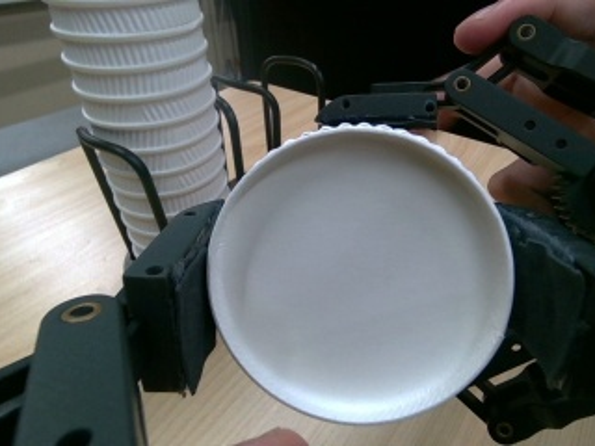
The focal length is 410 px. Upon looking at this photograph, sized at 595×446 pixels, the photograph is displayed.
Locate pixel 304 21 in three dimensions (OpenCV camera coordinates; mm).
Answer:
(25, -733, 1462)

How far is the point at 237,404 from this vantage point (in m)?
0.239

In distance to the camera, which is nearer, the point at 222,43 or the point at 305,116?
the point at 305,116

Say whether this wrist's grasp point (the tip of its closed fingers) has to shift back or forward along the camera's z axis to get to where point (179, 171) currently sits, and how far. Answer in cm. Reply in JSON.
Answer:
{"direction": "forward", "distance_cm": 13.6}

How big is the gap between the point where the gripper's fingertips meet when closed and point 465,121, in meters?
0.062

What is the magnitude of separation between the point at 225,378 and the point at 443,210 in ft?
0.690

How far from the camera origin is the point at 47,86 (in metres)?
1.418

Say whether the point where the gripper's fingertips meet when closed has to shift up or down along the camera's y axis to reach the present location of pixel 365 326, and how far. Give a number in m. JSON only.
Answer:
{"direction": "down", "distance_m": 0.020}

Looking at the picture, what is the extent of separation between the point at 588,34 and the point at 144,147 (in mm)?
212

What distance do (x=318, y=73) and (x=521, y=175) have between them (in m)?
0.213

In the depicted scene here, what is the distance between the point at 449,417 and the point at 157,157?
0.740ft

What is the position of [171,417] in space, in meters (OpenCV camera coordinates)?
(-0.072, 0.112, 0.236)

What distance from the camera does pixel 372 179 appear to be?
0.085 metres

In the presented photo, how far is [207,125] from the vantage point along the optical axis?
251 mm

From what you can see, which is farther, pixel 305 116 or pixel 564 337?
pixel 305 116

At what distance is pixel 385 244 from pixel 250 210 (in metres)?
0.030

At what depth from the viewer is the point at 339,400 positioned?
3.34 inches

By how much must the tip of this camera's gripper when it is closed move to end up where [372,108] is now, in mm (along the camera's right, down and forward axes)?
(9, -39, 19)

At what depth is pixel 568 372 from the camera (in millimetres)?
70

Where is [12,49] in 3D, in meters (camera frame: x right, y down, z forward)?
(-0.898, -0.548, 1.306)

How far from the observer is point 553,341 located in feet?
0.243

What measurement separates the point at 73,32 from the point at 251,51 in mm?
1451

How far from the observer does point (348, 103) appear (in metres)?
0.135

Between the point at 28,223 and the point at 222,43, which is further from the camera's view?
the point at 222,43

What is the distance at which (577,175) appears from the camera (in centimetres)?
11.0

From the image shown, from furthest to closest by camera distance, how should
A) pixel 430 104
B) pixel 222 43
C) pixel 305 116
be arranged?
pixel 222 43 → pixel 305 116 → pixel 430 104

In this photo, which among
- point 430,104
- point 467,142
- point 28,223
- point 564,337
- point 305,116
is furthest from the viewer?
point 305,116
